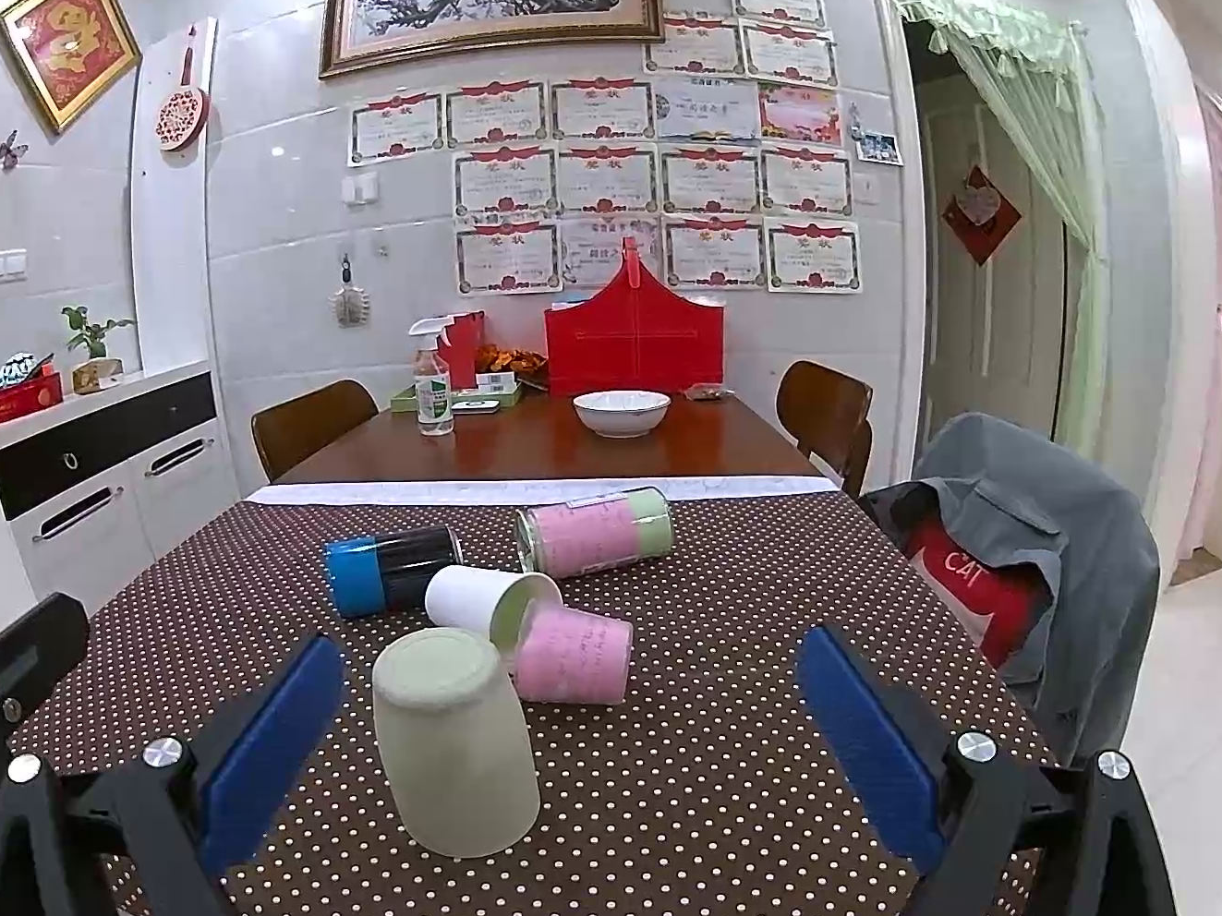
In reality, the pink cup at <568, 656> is 0.069 m wide.
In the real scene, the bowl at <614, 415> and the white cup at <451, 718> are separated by 0.747 m, point to point.
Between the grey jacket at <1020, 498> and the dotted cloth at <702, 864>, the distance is 0.657 m.
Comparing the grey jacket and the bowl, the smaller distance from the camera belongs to the grey jacket.
